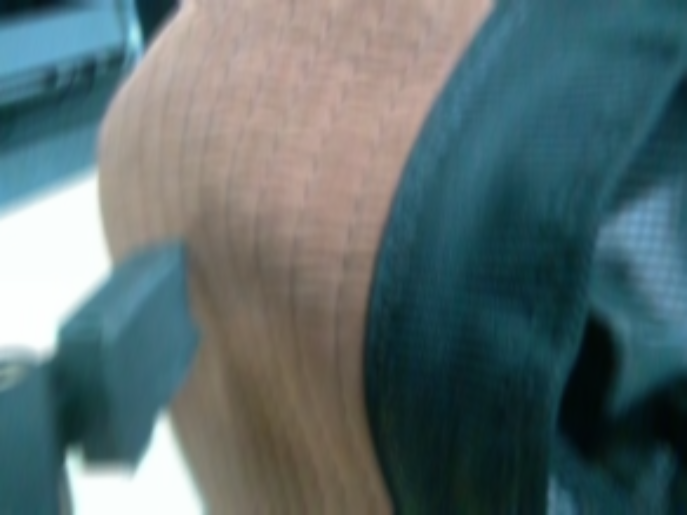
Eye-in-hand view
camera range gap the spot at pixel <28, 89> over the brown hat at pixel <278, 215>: 159.4 cm.
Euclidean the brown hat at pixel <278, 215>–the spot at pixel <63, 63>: 171.6 cm.
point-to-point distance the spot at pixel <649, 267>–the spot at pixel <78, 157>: 168.0 cm.
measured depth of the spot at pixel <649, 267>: 13.0 cm.
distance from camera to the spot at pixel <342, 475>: 9.2 cm.
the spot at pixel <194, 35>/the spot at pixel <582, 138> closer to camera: The spot at pixel <582, 138>.
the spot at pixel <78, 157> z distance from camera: 146.8 cm.
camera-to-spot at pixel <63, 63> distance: 141.9 cm.
